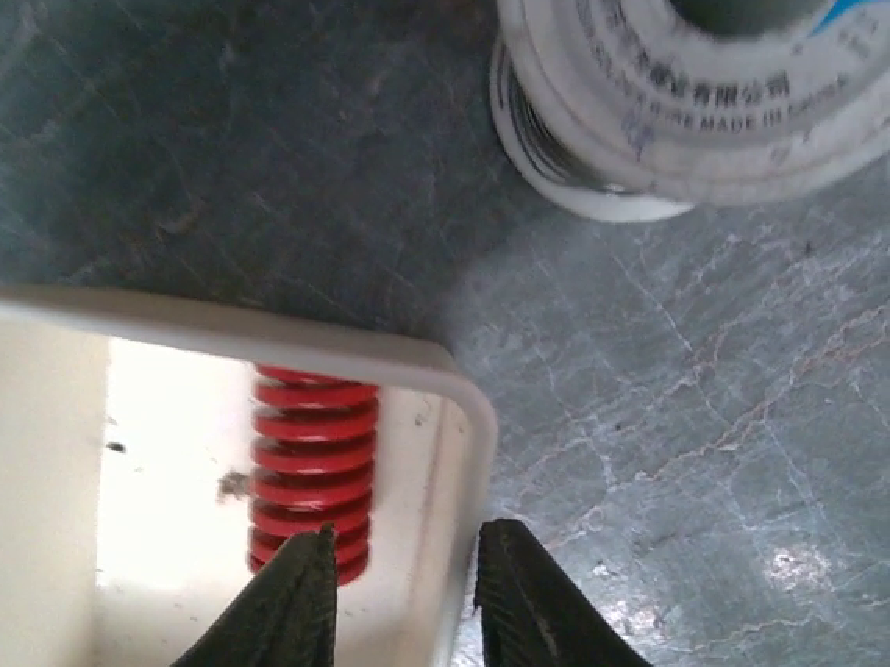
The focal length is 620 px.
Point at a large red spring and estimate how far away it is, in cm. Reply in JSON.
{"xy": [316, 422], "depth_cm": 13.8}
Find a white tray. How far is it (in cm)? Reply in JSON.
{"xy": [35, 616], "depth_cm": 15.3}
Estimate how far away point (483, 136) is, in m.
0.15
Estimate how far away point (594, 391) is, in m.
0.15
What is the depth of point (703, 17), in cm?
8.3
